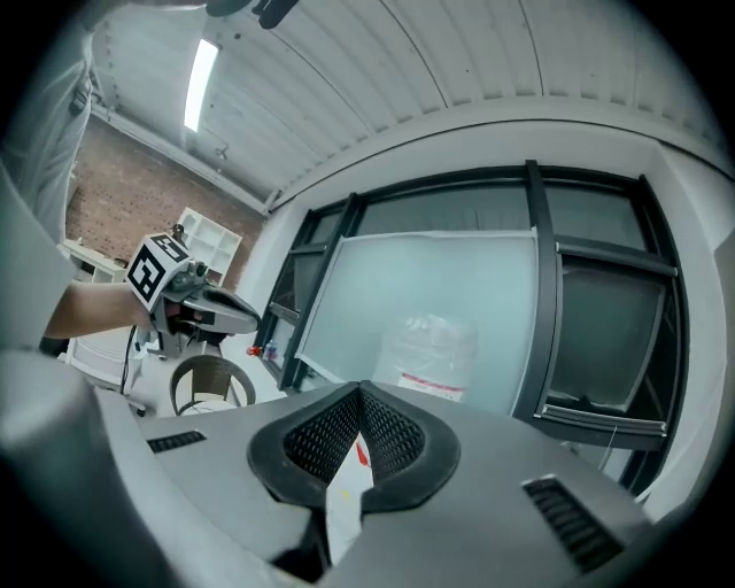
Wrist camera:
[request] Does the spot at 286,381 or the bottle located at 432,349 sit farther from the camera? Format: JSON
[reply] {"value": "spot at 286,381"}
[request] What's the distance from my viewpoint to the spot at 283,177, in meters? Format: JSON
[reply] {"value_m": 2.098}
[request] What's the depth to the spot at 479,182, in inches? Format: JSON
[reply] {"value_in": 41.6}
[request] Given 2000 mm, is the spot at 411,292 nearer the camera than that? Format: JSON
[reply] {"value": true}
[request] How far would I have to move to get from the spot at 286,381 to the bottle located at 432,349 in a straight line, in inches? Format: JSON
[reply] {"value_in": 62.6}
